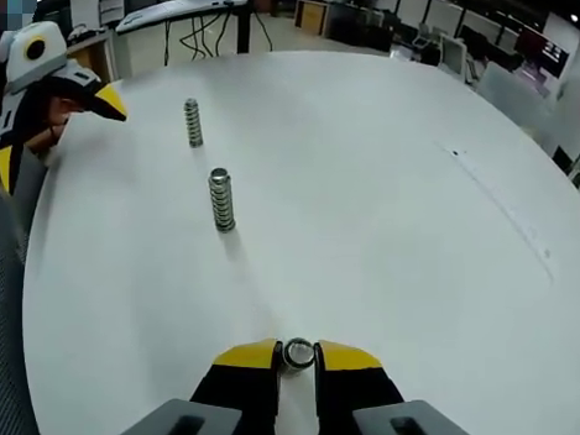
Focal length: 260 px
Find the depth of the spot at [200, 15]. approx. 38.9 centimetres
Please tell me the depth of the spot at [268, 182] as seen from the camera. approx. 25.5 centimetres
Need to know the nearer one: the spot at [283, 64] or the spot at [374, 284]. the spot at [374, 284]
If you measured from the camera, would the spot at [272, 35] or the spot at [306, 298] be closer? the spot at [306, 298]
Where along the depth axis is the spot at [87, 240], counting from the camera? approx. 18.9 centimetres
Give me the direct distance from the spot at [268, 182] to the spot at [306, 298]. approx. 12.3 centimetres
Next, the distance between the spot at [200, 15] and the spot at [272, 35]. approx. 451.5 centimetres
